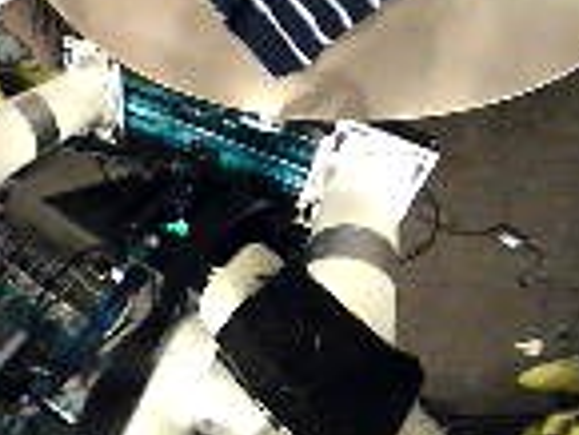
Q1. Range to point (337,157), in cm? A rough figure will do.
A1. approx. 38 cm

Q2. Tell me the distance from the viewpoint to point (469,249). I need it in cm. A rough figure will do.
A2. approx. 132 cm

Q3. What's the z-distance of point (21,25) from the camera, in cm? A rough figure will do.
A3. approx. 48 cm

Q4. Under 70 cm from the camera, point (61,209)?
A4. yep

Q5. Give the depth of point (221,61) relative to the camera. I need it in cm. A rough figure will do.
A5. approx. 28 cm

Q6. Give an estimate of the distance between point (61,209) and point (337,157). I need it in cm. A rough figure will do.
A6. approx. 38 cm

